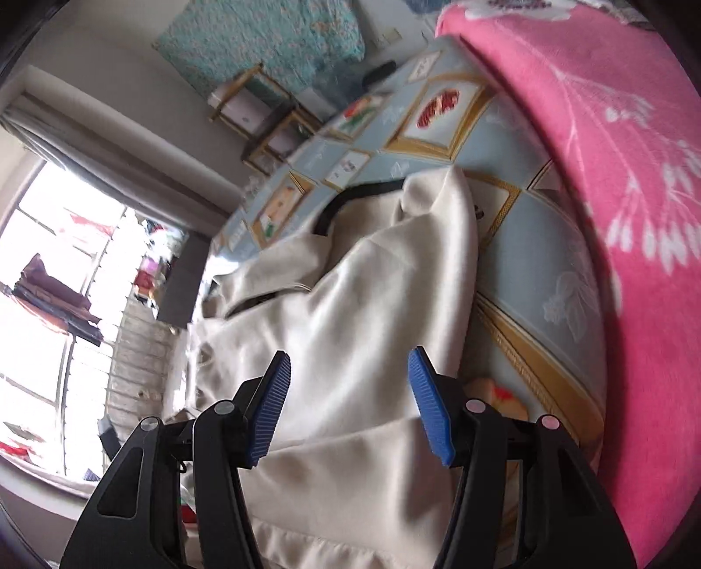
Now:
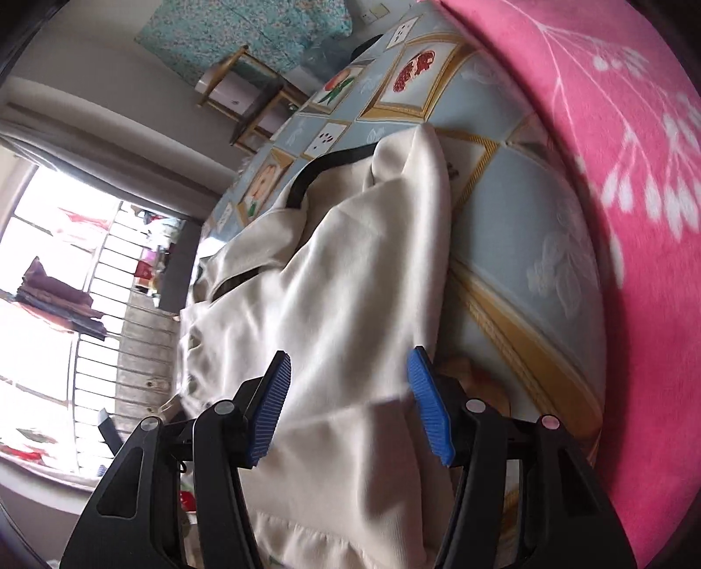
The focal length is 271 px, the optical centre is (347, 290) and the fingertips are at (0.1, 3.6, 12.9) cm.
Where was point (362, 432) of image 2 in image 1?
[400, 447]
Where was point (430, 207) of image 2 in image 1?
[459, 244]
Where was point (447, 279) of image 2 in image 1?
[472, 309]
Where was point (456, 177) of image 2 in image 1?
[482, 217]
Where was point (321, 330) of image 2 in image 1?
[354, 352]
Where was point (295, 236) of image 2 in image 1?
[321, 261]
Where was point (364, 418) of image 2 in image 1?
[402, 434]
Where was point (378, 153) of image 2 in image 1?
[408, 189]
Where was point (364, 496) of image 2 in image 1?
[400, 506]
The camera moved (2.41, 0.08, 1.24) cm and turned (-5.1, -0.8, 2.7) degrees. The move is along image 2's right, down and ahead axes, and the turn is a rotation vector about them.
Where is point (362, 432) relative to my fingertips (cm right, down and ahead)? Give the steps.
Match in image 1: (400, 447)
Lens distortion: too large to triangulate
Depth by eye ≈ 11.0 cm
Right of the camera ≈ 0.7 cm
Down from the camera ≈ 6.4 cm
Offset = (right, down, depth) - fingertips = (0.7, 6.4, 11.0) - (0.1, 3.6, 12.9) = (0.6, 2.8, -1.9) cm
Between the fingers? no
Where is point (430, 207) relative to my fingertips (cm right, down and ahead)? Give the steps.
Match in image 1: (459, 244)
Lens distortion: too large to triangulate
Depth by eye ≈ 13.3 cm
Right of the camera ≈ 4.4 cm
Down from the camera ≈ -4.4 cm
Offset = (right, down, depth) - fingertips = (4.4, -4.4, 13.3) - (0.1, 3.6, 12.9) = (4.3, -8.0, 0.4) cm
Between the fingers? no
